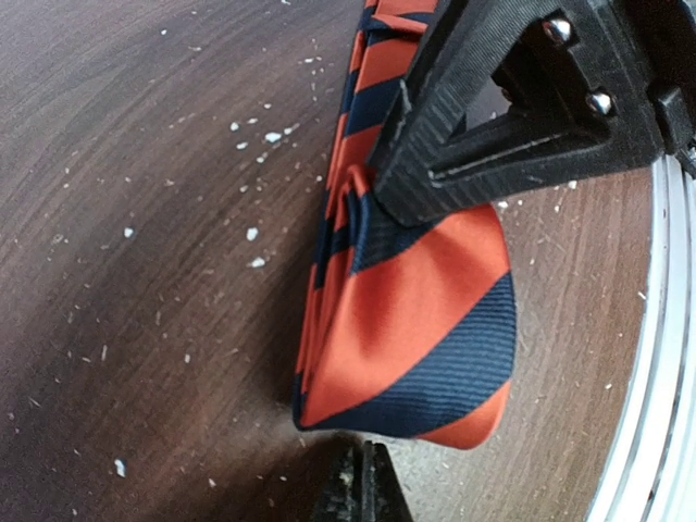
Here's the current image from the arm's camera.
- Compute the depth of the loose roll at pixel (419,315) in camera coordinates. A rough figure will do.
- 8 centimetres from the camera.
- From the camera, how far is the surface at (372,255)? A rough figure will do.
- I'd estimate 9 centimetres.
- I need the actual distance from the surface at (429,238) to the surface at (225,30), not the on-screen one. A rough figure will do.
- My estimate is 14 centimetres.
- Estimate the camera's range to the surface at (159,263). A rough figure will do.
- The camera is 10 centimetres from the surface at (159,263).
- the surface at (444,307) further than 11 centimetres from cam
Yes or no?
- No
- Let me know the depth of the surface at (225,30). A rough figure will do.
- About 14 centimetres.
